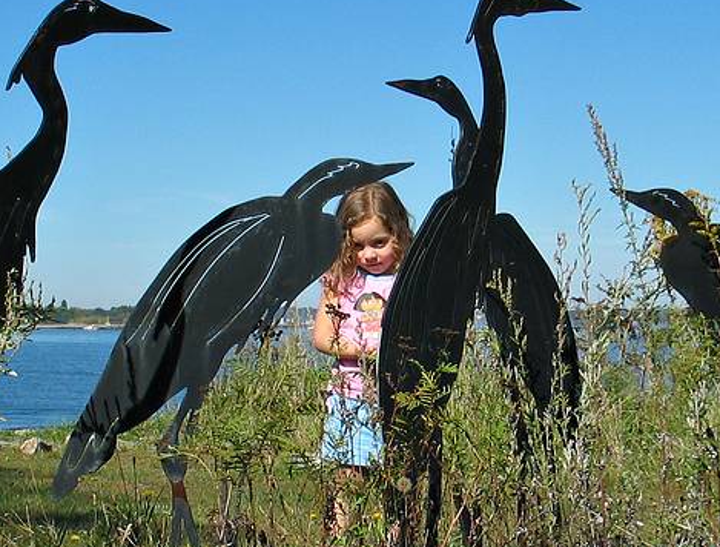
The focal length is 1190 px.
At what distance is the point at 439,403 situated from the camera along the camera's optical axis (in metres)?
4.31

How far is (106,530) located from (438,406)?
5.50 feet

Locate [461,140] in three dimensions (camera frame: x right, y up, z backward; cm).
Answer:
(43, 56, -504)

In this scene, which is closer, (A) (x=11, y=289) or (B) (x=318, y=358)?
(A) (x=11, y=289)

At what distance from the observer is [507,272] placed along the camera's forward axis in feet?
16.9

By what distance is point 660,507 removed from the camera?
4542mm

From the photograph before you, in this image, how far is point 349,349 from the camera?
15.3 ft

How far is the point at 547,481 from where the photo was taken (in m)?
4.20

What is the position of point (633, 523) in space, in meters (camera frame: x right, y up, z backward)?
(1.04, -0.95, -4.51)

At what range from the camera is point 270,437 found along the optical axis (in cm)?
380

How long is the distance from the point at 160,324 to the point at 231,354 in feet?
1.14

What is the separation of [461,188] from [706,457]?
55.9 inches

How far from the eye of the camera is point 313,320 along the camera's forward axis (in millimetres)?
5489

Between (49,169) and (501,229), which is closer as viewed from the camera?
(49,169)

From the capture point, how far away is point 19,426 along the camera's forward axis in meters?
13.2

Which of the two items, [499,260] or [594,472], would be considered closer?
[594,472]

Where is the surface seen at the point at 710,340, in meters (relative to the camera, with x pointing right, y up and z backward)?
(1.32, -0.25, -4.47)

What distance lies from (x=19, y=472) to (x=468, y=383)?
184 inches

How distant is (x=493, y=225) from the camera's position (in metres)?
5.10

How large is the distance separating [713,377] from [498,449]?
856 mm

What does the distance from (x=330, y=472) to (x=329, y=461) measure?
0.13 feet
